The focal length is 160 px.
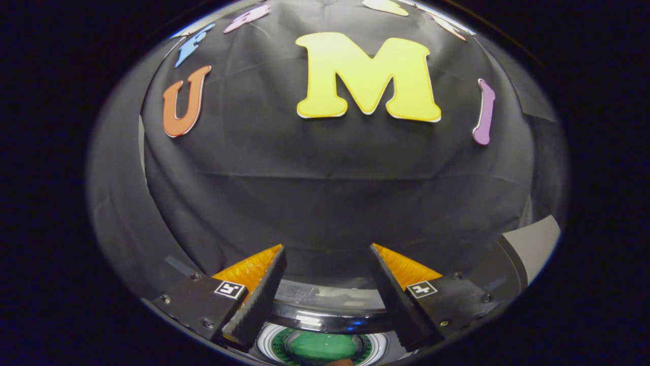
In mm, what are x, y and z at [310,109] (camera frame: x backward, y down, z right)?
(-292, -173, -39)

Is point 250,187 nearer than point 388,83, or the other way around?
point 388,83

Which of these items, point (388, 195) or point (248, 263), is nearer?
point (248, 263)

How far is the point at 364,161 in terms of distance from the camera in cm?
34.1

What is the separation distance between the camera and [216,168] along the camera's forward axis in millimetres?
370

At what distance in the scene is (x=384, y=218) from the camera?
39.4cm

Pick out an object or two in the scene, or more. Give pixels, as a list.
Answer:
- clothes (320,346)
- washing machine (330,317)
- pale panel (533,244)

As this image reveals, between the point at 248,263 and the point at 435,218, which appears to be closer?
the point at 248,263

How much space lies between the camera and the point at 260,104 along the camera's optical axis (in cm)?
29.6

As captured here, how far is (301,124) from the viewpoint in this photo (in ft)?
1.030

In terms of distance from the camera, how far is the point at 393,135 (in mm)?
312

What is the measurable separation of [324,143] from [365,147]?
85 mm

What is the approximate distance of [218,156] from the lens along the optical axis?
0.355 meters

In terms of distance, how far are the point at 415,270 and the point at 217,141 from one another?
47.8 centimetres

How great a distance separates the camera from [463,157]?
0.314m

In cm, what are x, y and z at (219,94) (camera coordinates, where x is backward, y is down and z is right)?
(-27.9, -26.7, -28.5)

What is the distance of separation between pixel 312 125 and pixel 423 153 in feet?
0.838

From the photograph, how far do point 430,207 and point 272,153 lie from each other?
16.84 inches
